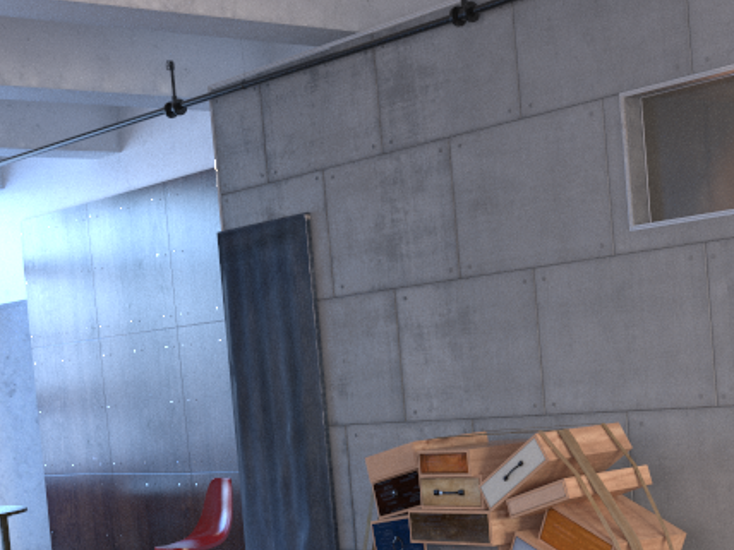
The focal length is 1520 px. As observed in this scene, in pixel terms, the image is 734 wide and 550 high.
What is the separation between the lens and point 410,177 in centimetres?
782

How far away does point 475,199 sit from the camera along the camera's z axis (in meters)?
7.46

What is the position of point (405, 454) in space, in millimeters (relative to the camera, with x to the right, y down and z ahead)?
(174, 812, 6813)

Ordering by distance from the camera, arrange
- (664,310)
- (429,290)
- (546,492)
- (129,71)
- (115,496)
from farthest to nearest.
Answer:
1. (115,496)
2. (129,71)
3. (429,290)
4. (664,310)
5. (546,492)

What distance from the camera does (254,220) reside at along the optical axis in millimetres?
8854

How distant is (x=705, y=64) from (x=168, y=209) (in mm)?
5774

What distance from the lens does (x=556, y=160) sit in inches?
278

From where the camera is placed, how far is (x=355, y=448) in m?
8.21

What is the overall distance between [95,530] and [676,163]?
726 cm

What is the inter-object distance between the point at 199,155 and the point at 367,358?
3.49m

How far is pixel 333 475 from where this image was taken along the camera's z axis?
8.36m

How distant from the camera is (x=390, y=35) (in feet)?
25.5

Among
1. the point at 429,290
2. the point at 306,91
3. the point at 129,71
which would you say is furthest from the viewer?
the point at 129,71

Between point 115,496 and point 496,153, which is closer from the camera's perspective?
point 496,153

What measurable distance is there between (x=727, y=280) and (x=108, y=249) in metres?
6.75

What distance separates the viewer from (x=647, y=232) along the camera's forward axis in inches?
262

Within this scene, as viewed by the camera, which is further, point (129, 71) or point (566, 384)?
point (129, 71)

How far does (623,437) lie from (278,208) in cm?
298

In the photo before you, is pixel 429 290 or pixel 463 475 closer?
pixel 463 475

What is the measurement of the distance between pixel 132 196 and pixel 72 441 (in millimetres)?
2252

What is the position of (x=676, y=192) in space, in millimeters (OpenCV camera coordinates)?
(1346, -354, 6653)

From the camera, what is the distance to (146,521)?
11.8m

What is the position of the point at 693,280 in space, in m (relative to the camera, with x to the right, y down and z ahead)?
(1.39, 0.02, 6.45)
